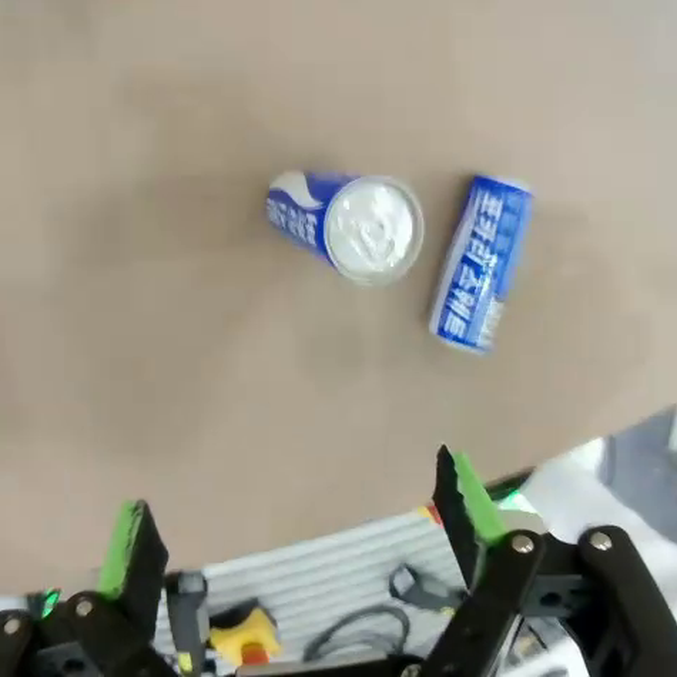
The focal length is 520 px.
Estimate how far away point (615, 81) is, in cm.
37.2
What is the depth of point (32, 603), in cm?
53.2
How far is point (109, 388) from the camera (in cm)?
37.2
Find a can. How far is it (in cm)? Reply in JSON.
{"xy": [359, 221], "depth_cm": 23.5}
